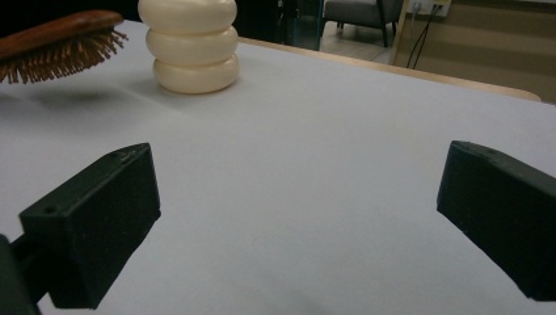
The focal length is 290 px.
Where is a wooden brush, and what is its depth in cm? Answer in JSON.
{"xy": [54, 49], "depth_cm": 25.9}
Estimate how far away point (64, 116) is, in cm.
28.2
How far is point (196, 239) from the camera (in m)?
0.166
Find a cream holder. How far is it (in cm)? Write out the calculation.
Pixel: (192, 34)
Endpoints: (147, 46), (236, 46)
Apparent size = 236 - 147 = 89 px
True size ≈ 9.7 cm
Depth = focal length * true size / apparent size = 290 * 9.7 / 89 = 31.6 cm
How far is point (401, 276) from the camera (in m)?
0.147
